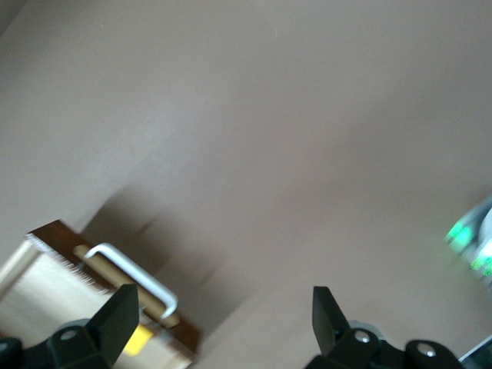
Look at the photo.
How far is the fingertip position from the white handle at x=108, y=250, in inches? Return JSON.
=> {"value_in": 15.4}
